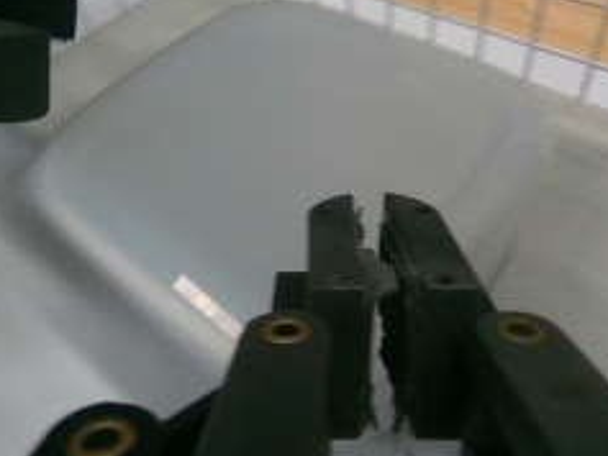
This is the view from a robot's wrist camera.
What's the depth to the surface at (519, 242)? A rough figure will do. 0.20 m
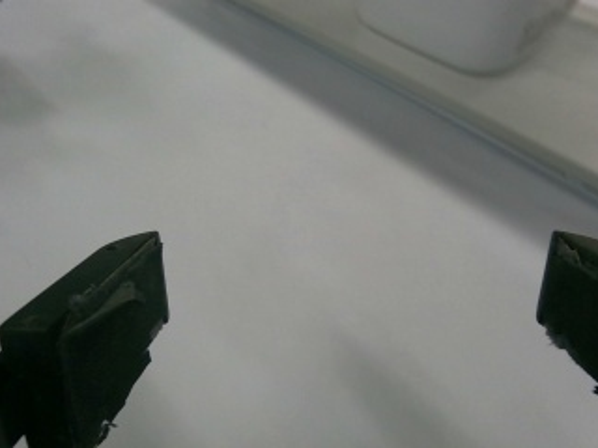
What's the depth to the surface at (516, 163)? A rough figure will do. 0.21 m
